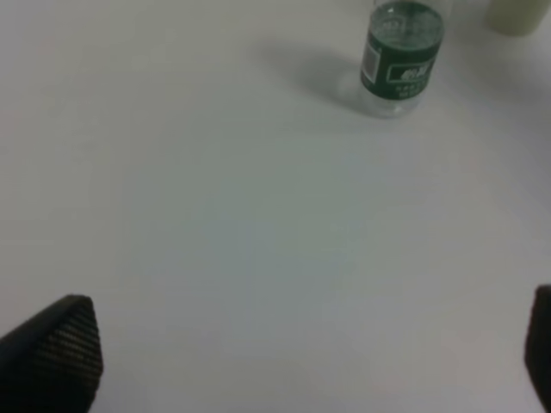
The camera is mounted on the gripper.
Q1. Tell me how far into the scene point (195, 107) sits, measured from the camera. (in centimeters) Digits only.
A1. 42.3

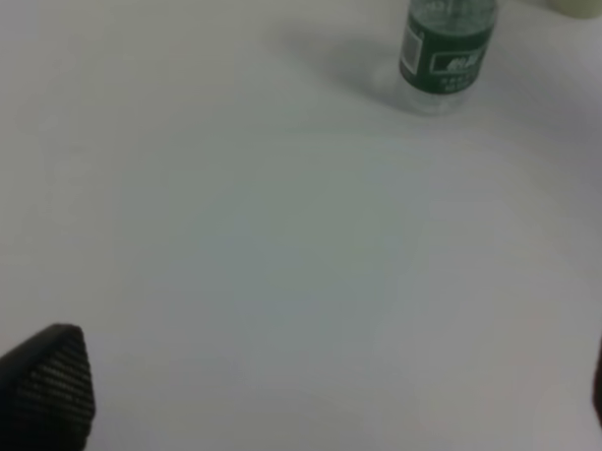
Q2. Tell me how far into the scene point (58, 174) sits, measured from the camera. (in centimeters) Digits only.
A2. 38.2

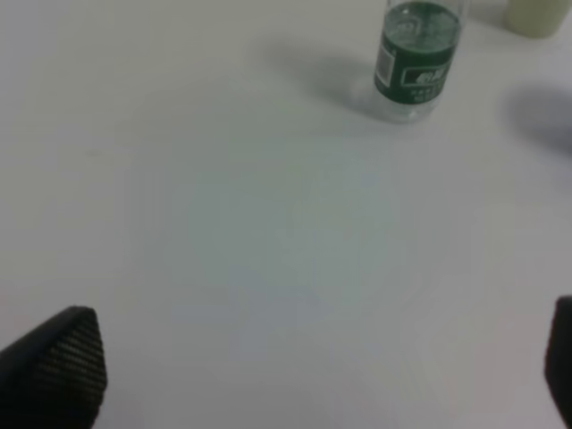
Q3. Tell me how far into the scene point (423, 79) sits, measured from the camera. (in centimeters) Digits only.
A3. 37.0

